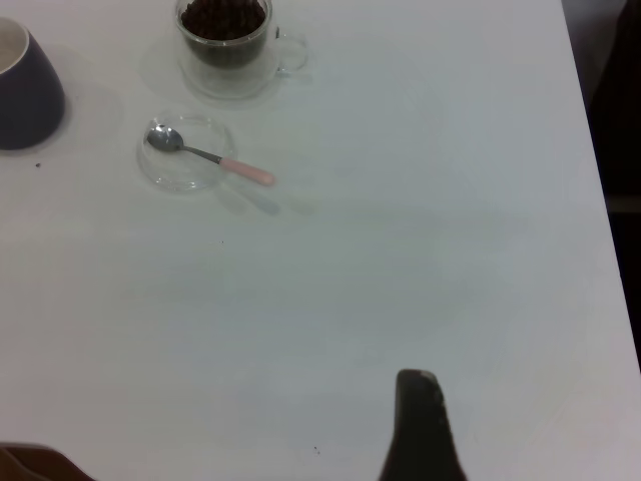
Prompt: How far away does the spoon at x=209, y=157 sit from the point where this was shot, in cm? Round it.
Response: 53

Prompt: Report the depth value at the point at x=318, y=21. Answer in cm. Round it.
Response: 63

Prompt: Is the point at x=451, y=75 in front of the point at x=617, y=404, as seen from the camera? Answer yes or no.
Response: No

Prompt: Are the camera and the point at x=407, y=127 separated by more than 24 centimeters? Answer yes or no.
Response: Yes

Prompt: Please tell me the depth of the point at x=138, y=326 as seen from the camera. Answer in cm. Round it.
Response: 47

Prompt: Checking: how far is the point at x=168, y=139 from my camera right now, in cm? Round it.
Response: 55

